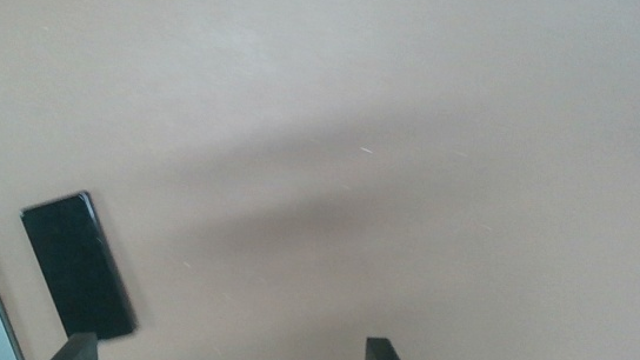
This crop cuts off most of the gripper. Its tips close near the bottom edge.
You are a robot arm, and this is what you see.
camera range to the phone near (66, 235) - 46.2 cm.
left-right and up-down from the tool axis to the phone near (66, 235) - 19.0 cm to the left, 3.0 cm down.
